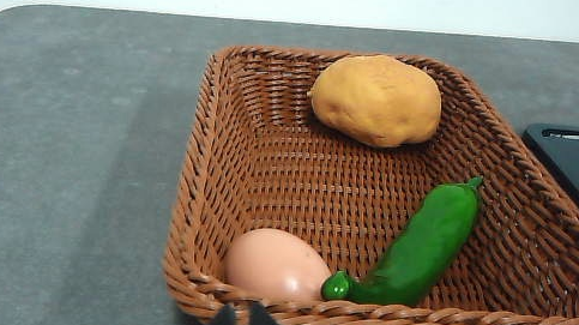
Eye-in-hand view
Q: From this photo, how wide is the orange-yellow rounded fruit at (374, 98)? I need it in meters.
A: ~0.064 m
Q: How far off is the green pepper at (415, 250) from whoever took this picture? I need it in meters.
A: ~0.272 m
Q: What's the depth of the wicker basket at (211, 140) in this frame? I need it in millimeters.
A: ~307 mm
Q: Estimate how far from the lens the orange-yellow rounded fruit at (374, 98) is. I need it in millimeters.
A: ~375 mm
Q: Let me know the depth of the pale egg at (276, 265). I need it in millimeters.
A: ~244 mm
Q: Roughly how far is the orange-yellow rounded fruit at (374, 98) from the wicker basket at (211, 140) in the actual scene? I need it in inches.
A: ~5.2 in
